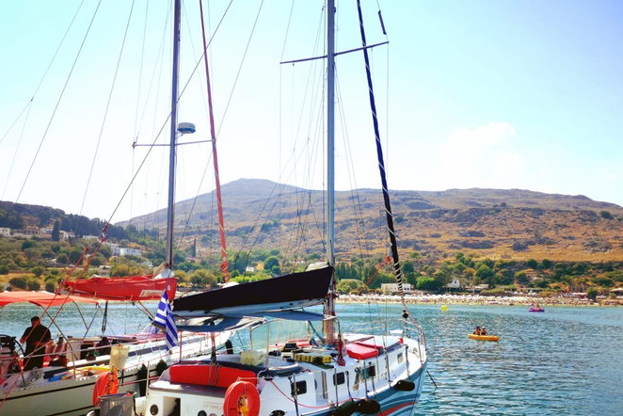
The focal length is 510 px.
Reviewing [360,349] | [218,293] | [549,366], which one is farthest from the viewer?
[549,366]

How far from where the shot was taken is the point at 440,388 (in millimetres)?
26450

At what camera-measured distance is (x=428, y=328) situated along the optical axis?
62664 mm

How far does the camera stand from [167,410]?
11.1 m

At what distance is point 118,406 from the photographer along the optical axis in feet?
36.0

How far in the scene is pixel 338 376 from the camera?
13366 mm

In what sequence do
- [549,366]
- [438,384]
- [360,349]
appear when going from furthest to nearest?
[549,366] > [438,384] > [360,349]

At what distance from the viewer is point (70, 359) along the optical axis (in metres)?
20.0

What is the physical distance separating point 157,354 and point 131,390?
8.57 ft

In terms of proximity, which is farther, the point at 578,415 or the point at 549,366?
the point at 549,366

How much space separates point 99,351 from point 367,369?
12457 millimetres

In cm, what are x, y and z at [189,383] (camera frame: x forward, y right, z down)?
(1163, -277, 399)

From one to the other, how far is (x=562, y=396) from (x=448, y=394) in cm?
572

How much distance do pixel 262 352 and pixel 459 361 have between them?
26.7 meters

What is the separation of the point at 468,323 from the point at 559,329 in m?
12.3

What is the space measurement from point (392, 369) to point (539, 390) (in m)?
13.9

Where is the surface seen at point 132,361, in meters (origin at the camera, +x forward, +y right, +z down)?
(20.15, -7.06, 6.06)

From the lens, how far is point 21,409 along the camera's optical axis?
625 inches

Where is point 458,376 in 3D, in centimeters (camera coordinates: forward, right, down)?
(2971, 854, 981)

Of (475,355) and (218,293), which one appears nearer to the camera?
(218,293)

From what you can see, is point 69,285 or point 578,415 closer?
point 69,285

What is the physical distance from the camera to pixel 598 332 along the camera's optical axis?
61.9m

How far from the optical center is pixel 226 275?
23581mm
